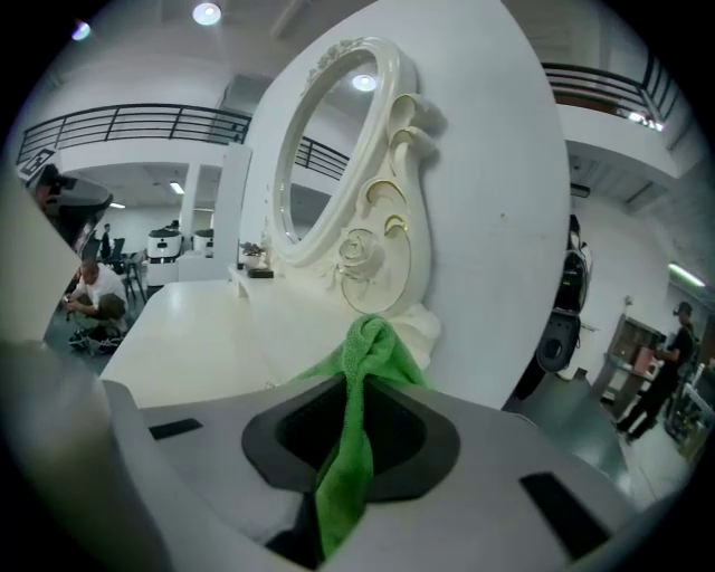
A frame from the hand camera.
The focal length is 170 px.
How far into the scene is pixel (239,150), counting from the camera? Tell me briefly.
46 inches or so.

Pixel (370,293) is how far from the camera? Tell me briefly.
Looks like 9 inches.

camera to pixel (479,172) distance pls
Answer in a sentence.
The depth is 6 inches.

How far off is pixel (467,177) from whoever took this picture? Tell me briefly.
6 inches, roughly.

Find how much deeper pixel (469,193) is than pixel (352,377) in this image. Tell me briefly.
Approximately 2 inches.

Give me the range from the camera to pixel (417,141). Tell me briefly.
Looks like 6 inches.

